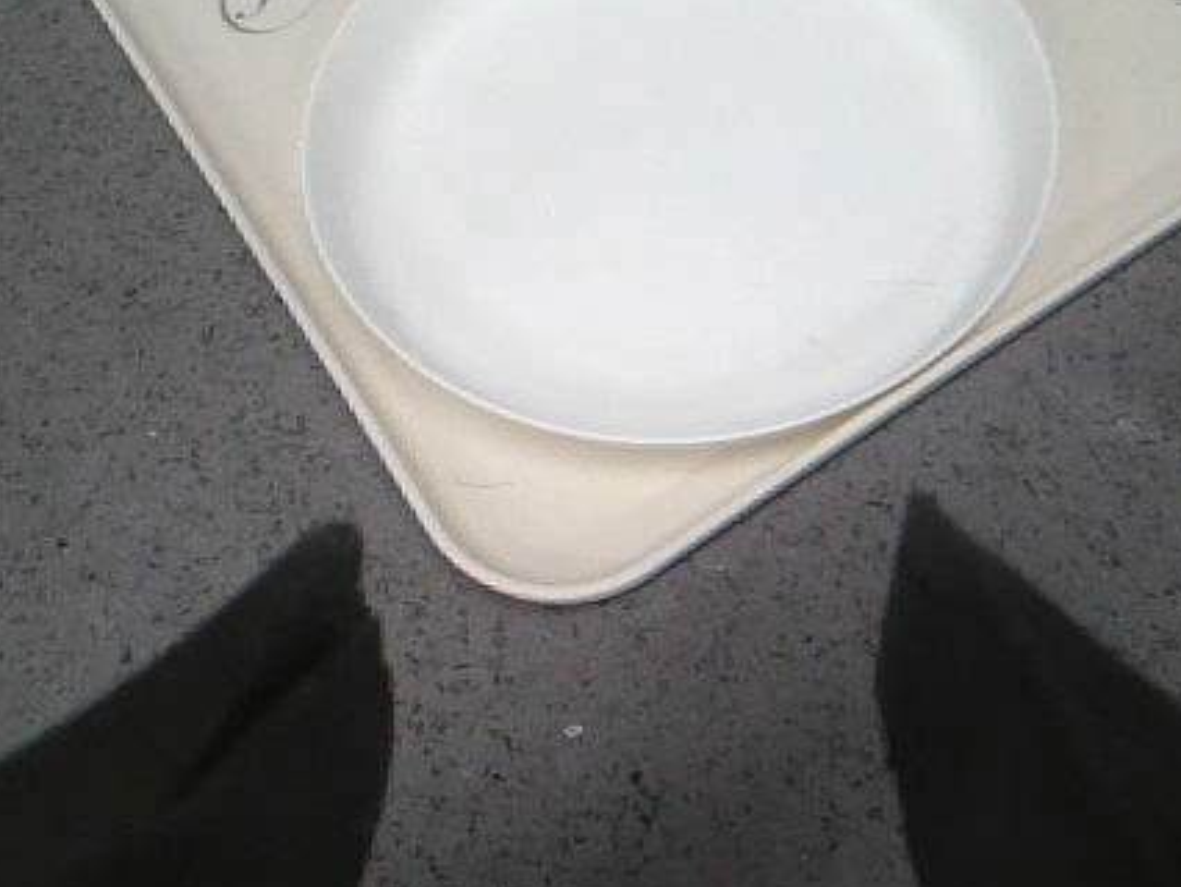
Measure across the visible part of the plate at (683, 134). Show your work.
Actual size ≈ 18.3 cm
Edge pixels: (306, 146), (1054, 146)
Size in pixels = 1054 - 306 = 748 px
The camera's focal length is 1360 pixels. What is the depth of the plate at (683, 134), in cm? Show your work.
Depth = focal length × actual size / size in pixels = 1360 × 18.3 / 748 = 33.3 cm
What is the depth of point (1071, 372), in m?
0.314
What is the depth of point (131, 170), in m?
0.363
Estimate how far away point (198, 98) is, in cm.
37.1
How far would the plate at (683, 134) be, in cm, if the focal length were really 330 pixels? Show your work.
Depth = focal length × actual size / size in pixels = 330 × 18.3 / 748 = 8.1 cm
